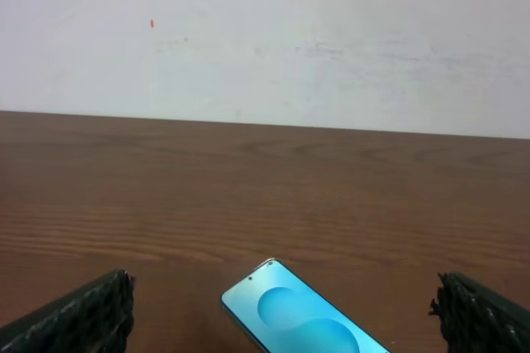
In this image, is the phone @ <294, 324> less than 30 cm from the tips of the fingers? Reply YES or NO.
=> YES.
